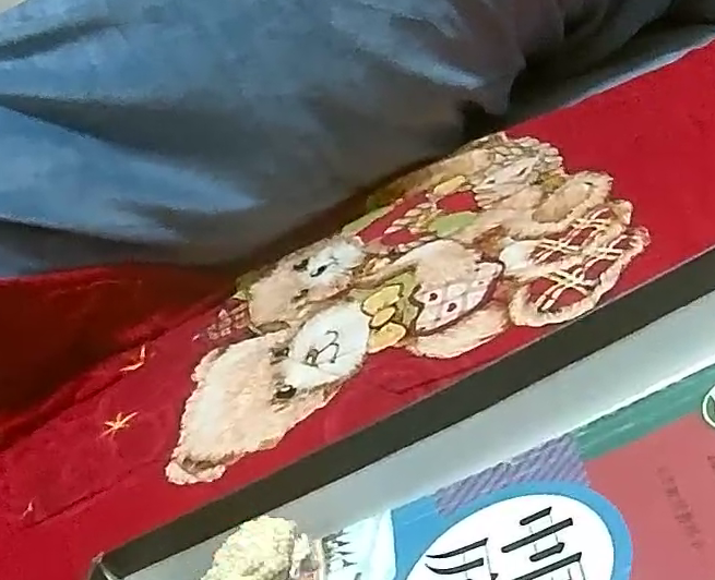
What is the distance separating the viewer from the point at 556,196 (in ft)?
1.620

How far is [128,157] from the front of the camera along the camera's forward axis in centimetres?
58.3

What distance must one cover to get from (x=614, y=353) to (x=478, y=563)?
0.091 meters

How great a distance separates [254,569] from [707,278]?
0.214 metres

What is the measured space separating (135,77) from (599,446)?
17.09 inches

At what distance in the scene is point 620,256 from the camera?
0.381 m

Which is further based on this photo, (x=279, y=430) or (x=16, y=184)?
(x=16, y=184)

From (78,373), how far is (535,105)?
1.411ft

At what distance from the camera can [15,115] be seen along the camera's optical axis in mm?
577

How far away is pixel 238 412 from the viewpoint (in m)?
0.443

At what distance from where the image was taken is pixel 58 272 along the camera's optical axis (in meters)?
0.579

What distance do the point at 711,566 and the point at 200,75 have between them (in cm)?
47.3

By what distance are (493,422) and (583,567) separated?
7.5cm

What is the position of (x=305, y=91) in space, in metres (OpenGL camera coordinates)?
(-0.034, 0.142, -0.567)

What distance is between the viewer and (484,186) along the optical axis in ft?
1.841

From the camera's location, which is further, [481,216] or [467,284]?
[481,216]

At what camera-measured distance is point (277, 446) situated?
39.0cm

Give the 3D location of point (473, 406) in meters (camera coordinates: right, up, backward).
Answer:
(0.042, -0.041, -0.293)

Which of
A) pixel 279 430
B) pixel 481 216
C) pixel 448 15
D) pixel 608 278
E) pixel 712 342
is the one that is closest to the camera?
pixel 712 342

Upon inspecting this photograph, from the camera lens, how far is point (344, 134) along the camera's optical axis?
0.590 metres

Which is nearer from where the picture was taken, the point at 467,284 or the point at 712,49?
the point at 467,284

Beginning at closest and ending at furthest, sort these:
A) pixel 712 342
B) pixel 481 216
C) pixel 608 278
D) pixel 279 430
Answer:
pixel 712 342 < pixel 608 278 < pixel 279 430 < pixel 481 216

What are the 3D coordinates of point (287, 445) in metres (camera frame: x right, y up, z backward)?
(-0.033, -0.074, -0.386)
